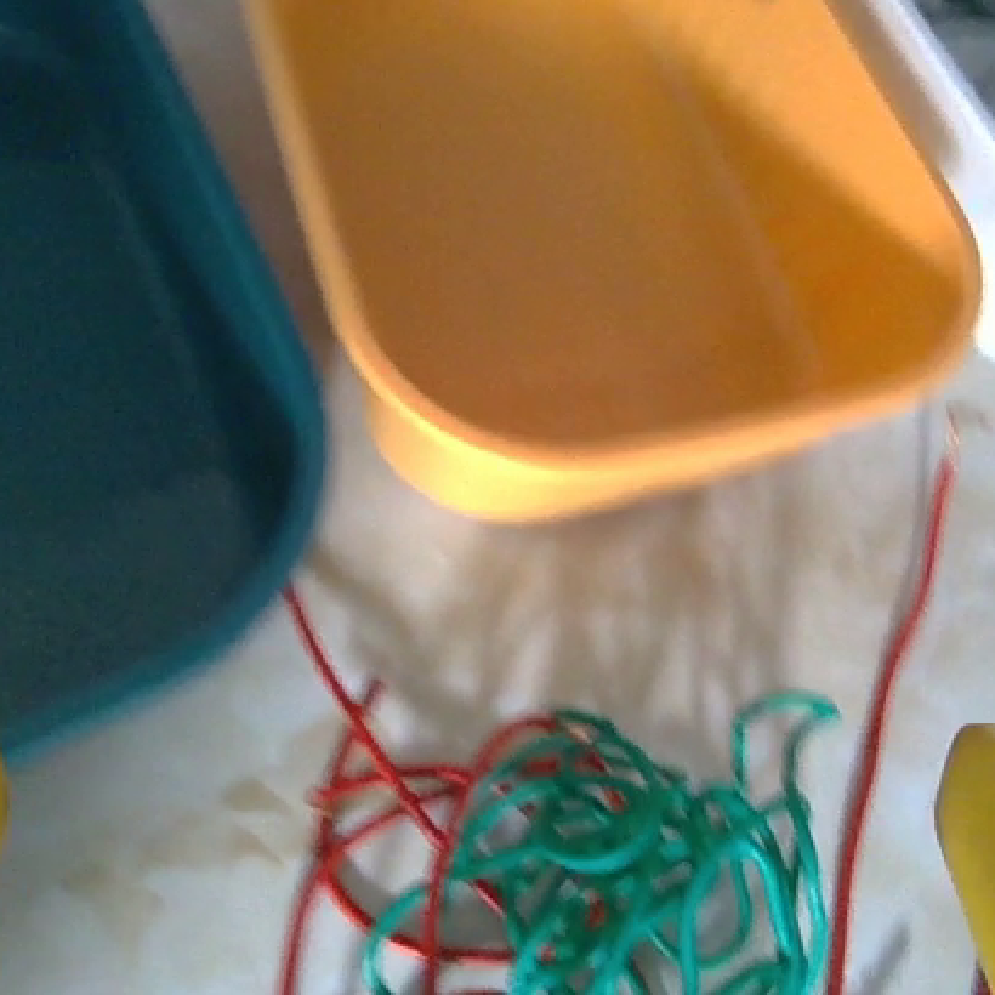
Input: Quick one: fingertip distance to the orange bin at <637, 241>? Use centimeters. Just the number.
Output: 23.3
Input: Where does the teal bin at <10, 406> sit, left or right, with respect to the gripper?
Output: left
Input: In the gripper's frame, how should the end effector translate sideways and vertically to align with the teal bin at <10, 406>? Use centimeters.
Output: left by 11.8; down by 3.2
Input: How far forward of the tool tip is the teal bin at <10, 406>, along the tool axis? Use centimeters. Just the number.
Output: 15.2
